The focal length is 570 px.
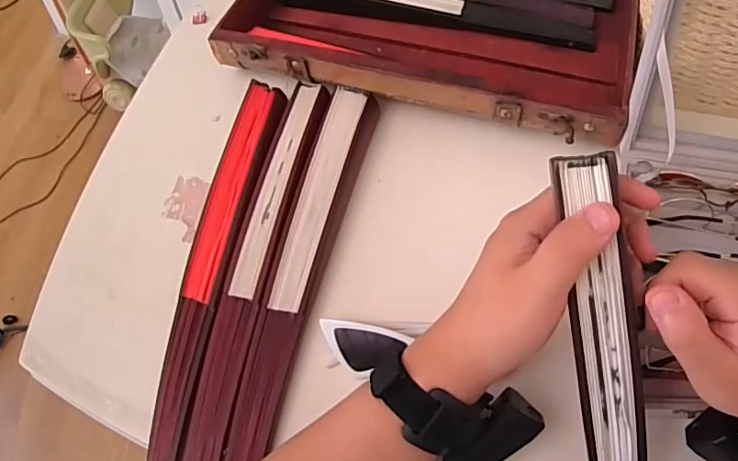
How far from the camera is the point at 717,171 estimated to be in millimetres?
388

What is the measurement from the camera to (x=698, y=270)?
0.243 meters

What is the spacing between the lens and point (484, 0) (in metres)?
0.515

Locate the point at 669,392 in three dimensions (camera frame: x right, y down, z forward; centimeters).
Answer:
(18.8, 11.4, 32.4)

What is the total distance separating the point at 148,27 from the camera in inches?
53.62

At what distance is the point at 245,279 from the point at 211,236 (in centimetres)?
4.6

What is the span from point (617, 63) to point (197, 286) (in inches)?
16.67

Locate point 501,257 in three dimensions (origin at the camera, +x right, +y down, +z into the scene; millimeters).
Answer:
(67, 14, 284)

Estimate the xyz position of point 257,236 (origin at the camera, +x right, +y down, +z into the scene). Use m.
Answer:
(-0.088, 0.007, 0.433)

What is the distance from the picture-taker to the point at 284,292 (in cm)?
41.2

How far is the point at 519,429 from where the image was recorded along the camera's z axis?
31.7 centimetres

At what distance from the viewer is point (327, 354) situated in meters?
0.397

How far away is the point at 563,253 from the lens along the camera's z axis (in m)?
0.251

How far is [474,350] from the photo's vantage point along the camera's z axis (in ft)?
0.927
